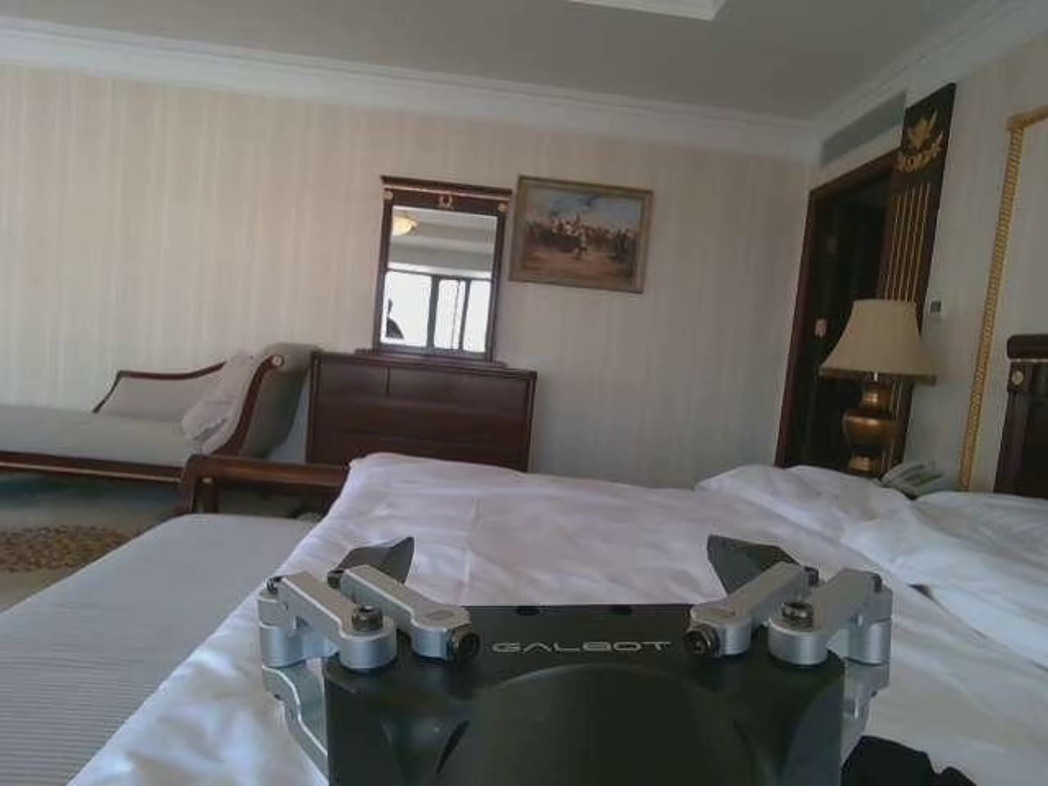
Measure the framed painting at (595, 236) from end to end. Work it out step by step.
Physical size ≈ 78.7 cm
Opposite edges: (514, 228), (646, 242)
Size in the image = √((646 - 514)² + (242 - 228)²) = 133 px
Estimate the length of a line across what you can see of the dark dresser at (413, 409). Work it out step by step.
Physical size ≈ 114.8 cm
Opposite edges: (309, 407), (532, 413)
Size in the image = √((532 - 309)² + (413 - 407)²) = 223 px
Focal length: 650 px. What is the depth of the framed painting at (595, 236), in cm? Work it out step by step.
Distance = focal length · physical size / size in the image = 650 · 78.7 / 133 = 384.6 cm
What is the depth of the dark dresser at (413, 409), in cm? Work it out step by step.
Distance = focal length · physical size / size in the image = 650 · 114.8 / 223 = 334.6 cm
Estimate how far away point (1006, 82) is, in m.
2.416
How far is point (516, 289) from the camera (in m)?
3.816
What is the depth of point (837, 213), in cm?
369.7
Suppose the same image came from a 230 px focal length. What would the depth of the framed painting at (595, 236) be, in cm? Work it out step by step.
Distance = focal length · physical size / size in the image = 230 · 78.7 / 133 = 136.1 cm
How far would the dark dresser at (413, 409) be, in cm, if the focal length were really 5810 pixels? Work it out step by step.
Distance = focal length · physical size / size in the image = 5810 · 114.8 / 223 = 2991.0 cm
